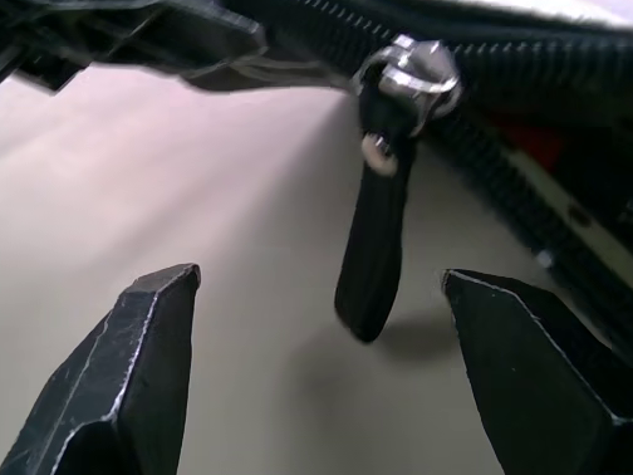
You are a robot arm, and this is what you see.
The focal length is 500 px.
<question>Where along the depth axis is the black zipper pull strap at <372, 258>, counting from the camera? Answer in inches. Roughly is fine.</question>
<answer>About 4 inches from the camera.</answer>
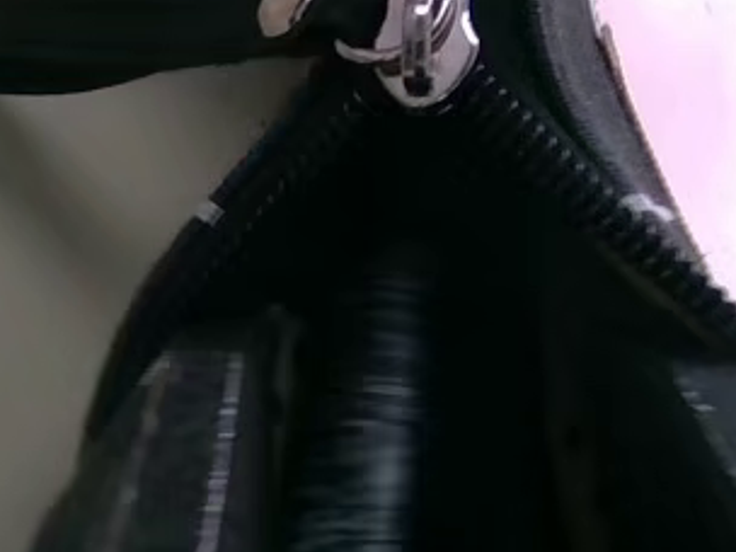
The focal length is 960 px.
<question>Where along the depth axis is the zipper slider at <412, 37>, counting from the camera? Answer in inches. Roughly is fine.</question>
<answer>About 3 inches from the camera.</answer>
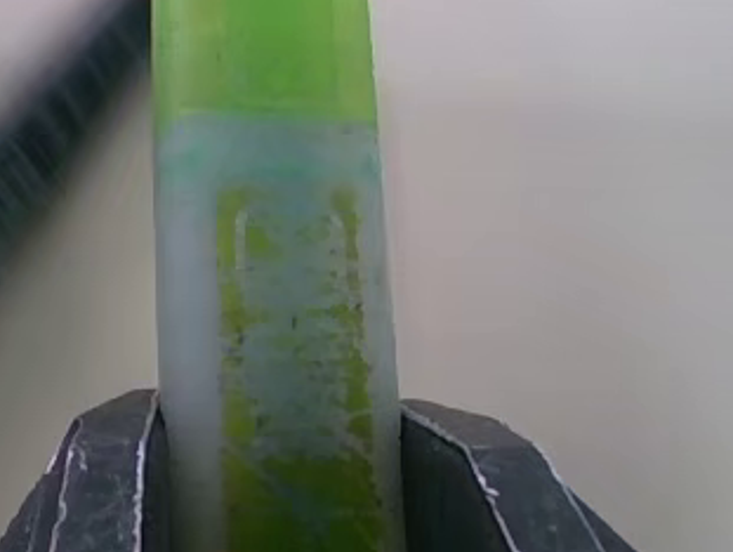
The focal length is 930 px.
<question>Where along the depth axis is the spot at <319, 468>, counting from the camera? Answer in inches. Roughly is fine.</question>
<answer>About 3 inches from the camera.</answer>
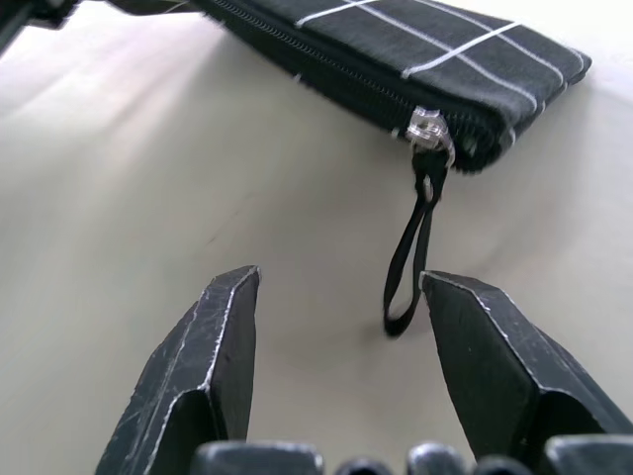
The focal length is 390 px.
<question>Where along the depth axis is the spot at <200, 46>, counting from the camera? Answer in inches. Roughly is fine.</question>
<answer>About 10 inches from the camera.</answer>
